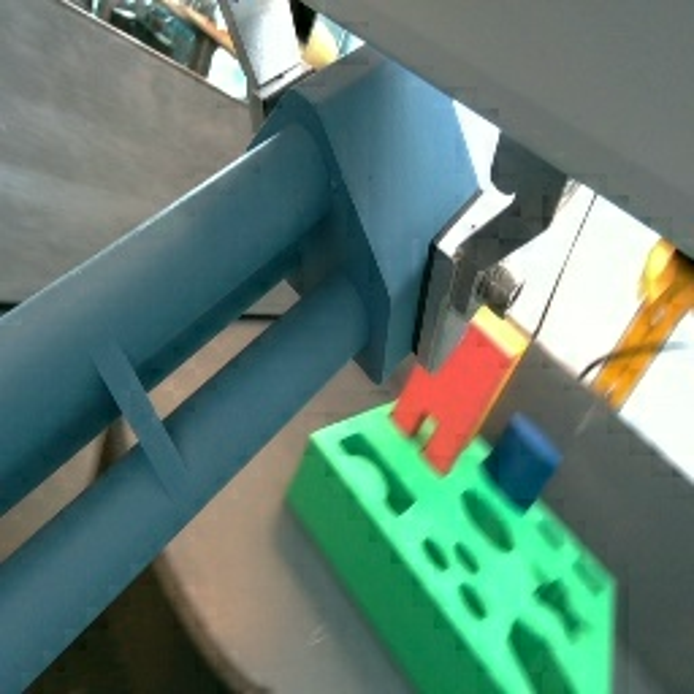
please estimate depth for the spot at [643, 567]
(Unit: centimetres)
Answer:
43.4 cm from the camera.
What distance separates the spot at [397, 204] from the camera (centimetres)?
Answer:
10.5 cm.
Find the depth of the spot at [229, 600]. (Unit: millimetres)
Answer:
Roughly 248 mm.
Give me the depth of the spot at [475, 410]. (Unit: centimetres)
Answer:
It's about 35.3 cm away.
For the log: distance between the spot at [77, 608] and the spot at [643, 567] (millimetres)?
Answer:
approx 525 mm
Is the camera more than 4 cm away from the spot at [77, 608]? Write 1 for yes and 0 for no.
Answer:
1
